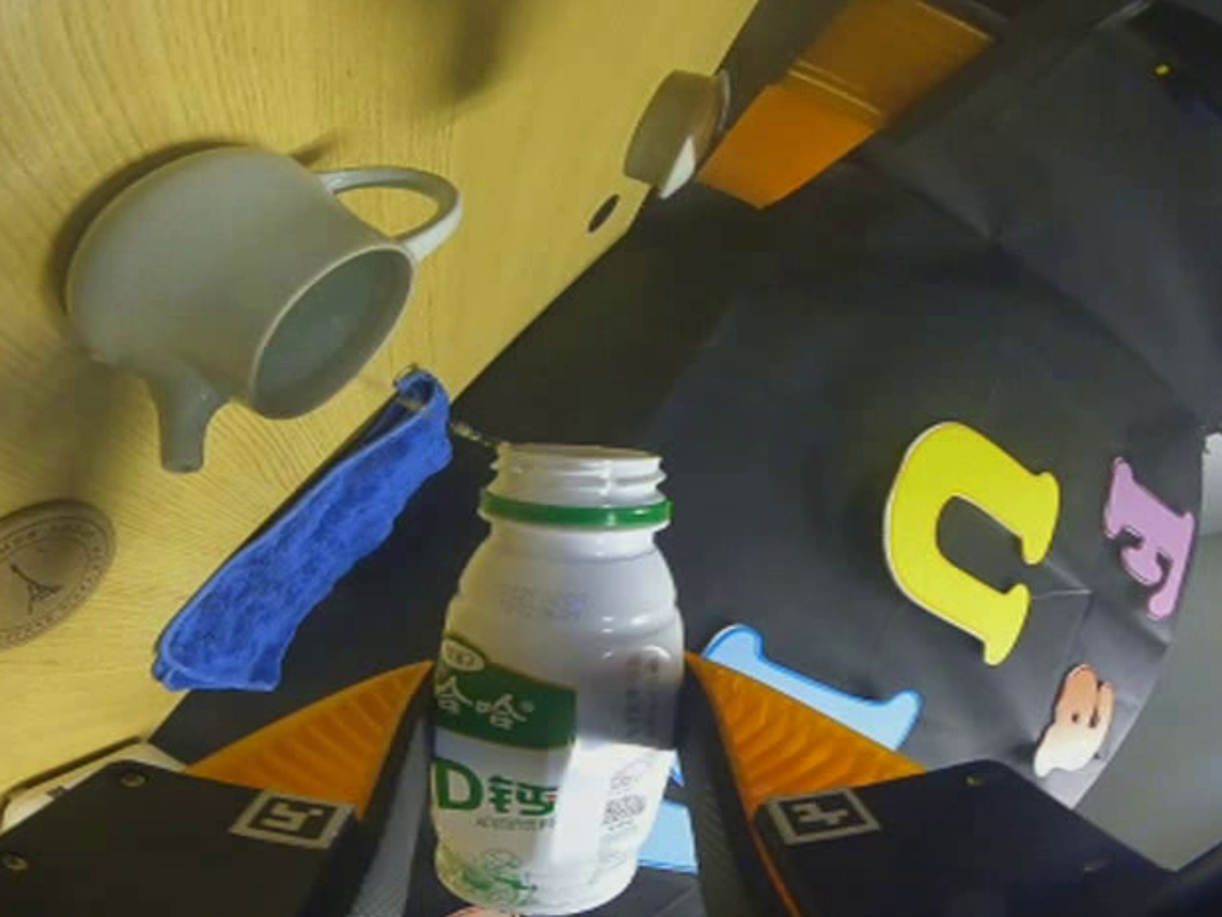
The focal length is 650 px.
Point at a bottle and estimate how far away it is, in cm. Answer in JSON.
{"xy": [560, 665], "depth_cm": 11.6}
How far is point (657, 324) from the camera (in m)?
0.73
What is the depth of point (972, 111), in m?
0.74
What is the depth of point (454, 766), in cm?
12.7
